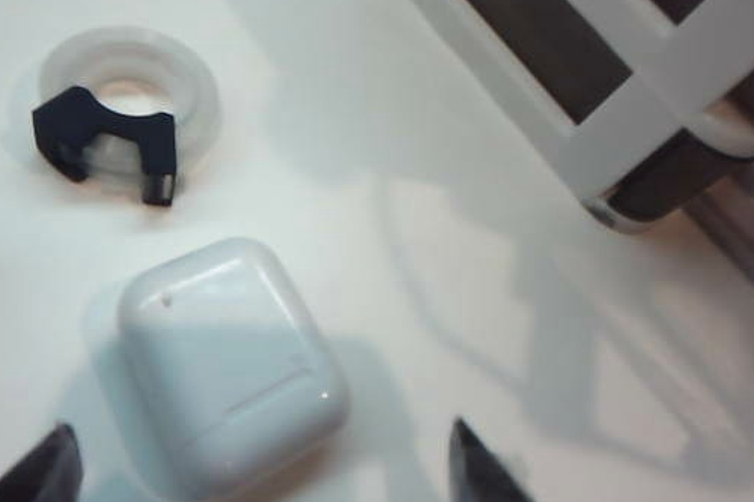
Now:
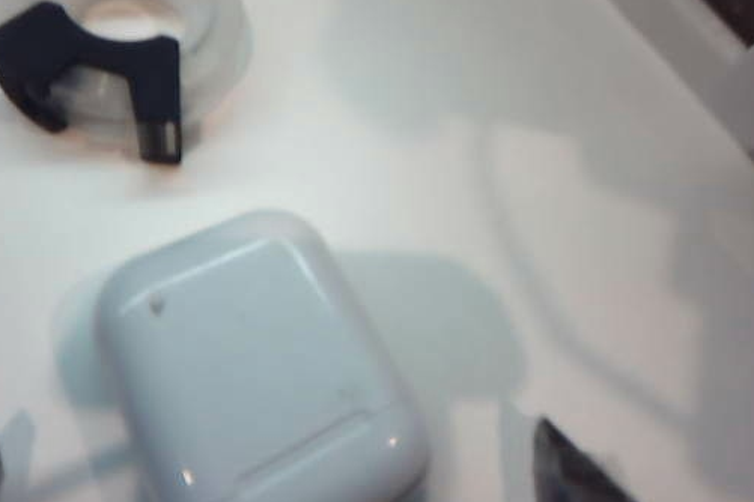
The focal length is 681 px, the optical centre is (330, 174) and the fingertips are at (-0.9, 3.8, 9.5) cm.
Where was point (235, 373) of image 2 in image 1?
[221, 345]
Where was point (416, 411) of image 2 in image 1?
[341, 374]
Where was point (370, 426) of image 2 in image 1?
[312, 379]
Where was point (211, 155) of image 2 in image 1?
[194, 200]
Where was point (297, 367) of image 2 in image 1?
[262, 342]
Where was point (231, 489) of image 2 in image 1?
[220, 418]
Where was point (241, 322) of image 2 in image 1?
[224, 313]
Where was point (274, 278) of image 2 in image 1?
[245, 284]
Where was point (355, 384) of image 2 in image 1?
[301, 353]
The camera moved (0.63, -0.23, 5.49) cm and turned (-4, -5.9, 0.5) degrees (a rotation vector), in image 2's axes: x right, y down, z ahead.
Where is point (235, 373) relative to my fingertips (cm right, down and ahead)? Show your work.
Same point in image 1: (221, 345)
Lens distortion: small
With the camera's turn undone = (221, 345) rotated by (4, 5.9, -0.5) degrees = (294, 294)
Parallax in y = 294 − 373 = -79 px
Pixels from centre = 294 − 174 = 120 px
Depth = (focal length × move down − pixels from centre × move ahead) ÷ parallax = (681 × (-0.23) − 120 × 5.49) ÷ (-79) = (-156.63 − 658.8) ÷ (-79) = -815.43 ÷ (-79) = 10.3 cm
Right of the camera = (x − centre x) × depth ÷ focal length = (235 − 330) × 10.3 ÷ 681 = -1.4 cm
Down from the camera = (y − centre y) × depth ÷ focal length = (373 − 174) × 10.3 ÷ 681 = 3.0 cm
From the fingertips = (right, down, depth) − fingertips = (-1.4, 3.0, 10.3) − (-0.9, 3.8, 9.5) = (-0.5, -0.8, 0.8) cm
Between the fingers? maybe
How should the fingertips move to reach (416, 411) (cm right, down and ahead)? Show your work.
Same point in image 1: (341, 374)
Lens distortion: small
With the camera's turn undone = (341, 374) rotated by (4, 5.9, -0.5) degrees = (412, 324)
Parallax in y = 324 − 411 = -87 px
Pixels from centre = 324 − 174 = 150 px
Depth = (focal length × move down − pixels from centre × move ahead) ÷ parallax = (681 × (-0.23) − 150 × 5.49) ÷ (-87) = (-156.63 − 823.5) ÷ (-87) = -980.13 ÷ (-87) = 11.3 cm
Right of the camera = (x − centre x) × depth ÷ focal length = (416 − 330) × 11.3 ÷ 681 = 1.4 cm
Down from the camera = (y − centre y) × depth ÷ focal length = (411 − 174) × 11.3 ÷ 681 = 3.9 cm
From the fingertips = (right, down, depth) − fingertips = (1.4, 3.9, 11.3) − (-0.9, 3.8, 9.5) = (2.3, 0.1, 1.8) cm
Between the fingers? no
